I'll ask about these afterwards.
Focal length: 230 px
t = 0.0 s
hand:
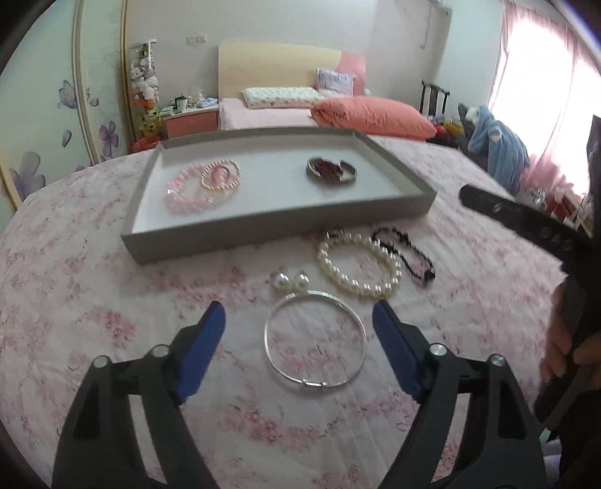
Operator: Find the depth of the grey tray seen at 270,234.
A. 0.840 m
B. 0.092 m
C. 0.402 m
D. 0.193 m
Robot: D
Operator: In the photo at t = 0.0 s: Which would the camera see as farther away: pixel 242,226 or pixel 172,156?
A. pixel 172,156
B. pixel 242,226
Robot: A
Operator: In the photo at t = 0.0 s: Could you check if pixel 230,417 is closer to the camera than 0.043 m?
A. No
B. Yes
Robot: A
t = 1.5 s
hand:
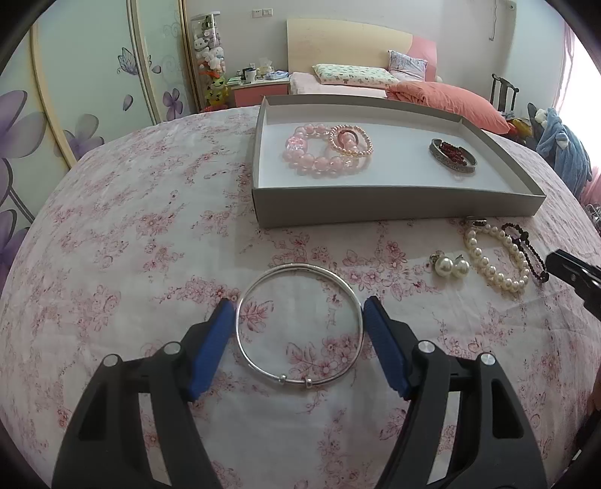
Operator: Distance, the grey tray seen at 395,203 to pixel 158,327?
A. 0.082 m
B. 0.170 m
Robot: B
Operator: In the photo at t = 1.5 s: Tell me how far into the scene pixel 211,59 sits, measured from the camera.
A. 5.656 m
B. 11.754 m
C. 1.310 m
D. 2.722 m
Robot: C
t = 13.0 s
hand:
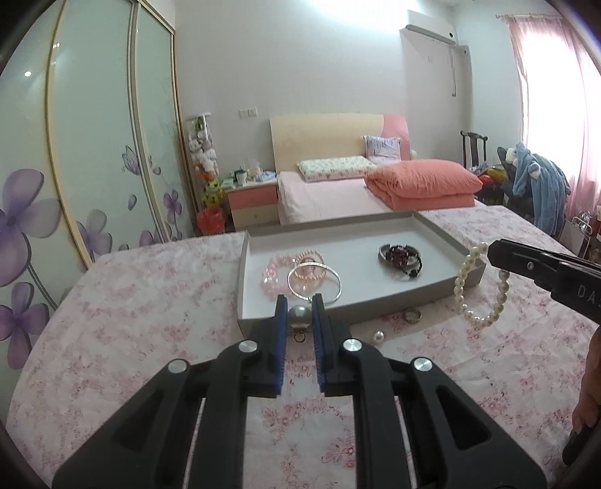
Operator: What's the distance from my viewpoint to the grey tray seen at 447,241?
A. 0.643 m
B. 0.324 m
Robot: B
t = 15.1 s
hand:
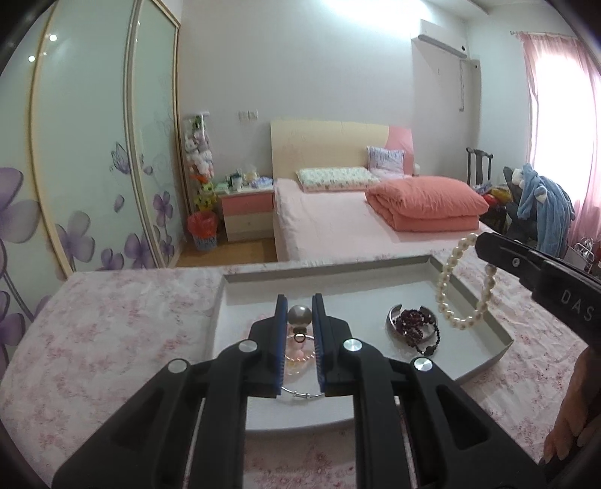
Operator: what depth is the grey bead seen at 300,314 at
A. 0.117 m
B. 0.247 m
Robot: A
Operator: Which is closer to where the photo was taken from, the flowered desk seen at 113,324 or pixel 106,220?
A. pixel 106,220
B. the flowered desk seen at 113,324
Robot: B
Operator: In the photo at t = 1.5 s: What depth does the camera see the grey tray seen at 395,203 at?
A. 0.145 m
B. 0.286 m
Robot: A
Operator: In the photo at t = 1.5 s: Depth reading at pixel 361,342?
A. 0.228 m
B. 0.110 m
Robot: B
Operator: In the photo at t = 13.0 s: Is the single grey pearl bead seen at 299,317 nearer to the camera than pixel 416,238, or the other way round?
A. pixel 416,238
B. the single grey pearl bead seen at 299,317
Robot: B
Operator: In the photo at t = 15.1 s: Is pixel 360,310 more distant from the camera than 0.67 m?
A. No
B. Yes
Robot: A
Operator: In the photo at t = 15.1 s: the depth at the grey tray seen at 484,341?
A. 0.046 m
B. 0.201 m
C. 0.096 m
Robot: B
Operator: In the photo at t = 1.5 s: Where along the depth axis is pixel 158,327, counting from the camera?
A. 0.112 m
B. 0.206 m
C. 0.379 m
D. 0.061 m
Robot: A
